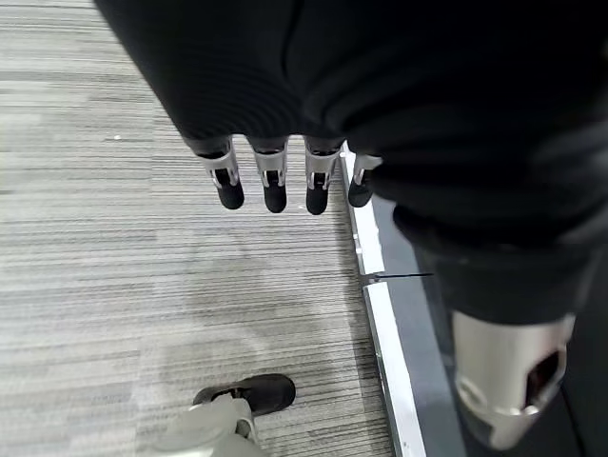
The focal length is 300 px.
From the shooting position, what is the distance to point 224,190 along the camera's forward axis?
0.18m

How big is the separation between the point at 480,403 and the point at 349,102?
0.08 m

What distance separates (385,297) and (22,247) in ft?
2.33

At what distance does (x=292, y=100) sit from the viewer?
7.7 cm

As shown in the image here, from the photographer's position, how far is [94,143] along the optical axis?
2.314 feet

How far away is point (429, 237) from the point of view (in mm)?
60

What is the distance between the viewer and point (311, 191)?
17.1cm

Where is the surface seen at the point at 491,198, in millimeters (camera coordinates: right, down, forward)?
(30, -5, 46)

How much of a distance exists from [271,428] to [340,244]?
0.41 m

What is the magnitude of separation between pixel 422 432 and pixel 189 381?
417 millimetres

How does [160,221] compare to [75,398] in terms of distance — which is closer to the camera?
[75,398]

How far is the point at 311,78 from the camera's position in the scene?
6.4cm

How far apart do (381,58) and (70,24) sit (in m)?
1.15

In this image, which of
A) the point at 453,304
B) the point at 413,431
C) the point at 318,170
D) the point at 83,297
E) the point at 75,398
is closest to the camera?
the point at 453,304

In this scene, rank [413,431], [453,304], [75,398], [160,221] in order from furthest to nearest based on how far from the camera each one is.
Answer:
[160,221]
[75,398]
[413,431]
[453,304]

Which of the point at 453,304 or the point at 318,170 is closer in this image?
the point at 453,304

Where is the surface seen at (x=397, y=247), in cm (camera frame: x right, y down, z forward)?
(17.7, 3.6, 55.3)

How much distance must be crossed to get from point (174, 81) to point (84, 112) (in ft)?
2.83

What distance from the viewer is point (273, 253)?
2.192 ft

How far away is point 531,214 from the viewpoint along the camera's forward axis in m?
0.04

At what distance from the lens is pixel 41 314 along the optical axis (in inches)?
21.62

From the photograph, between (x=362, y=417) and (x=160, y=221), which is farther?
(x=160, y=221)

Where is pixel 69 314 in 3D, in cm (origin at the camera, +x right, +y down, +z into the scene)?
(-44.1, 16.3, 55.7)
